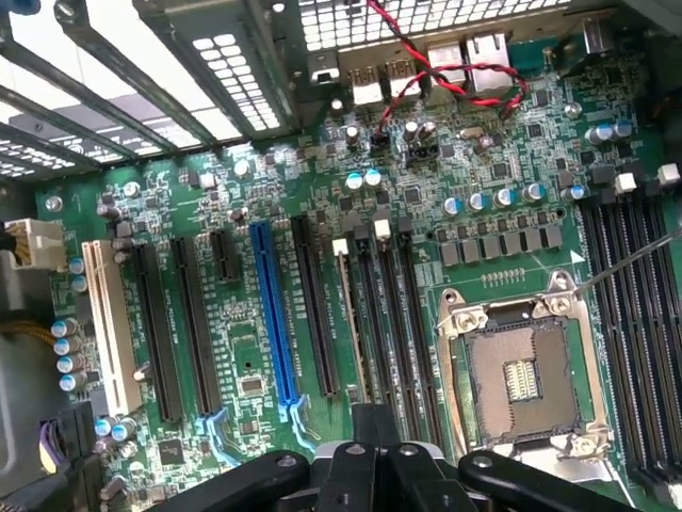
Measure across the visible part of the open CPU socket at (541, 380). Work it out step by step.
Physical span ≈ 7.8 cm
Opposite edges: (446, 397), (597, 371)
Span in pixels = sqrt((597 - 446)^2 + (397 - 371)^2) = 153 px
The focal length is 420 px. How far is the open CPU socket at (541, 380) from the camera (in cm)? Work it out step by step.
Distance = focal length * physical span / span in pixels = 420 * 7.8 / 153 = 21.4 cm
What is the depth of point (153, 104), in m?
0.158
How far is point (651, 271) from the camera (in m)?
0.208
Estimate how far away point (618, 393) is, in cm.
20.8
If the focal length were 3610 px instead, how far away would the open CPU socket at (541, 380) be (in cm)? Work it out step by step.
Distance = focal length * physical span / span in pixels = 3610 * 7.8 / 153 = 184.0 cm
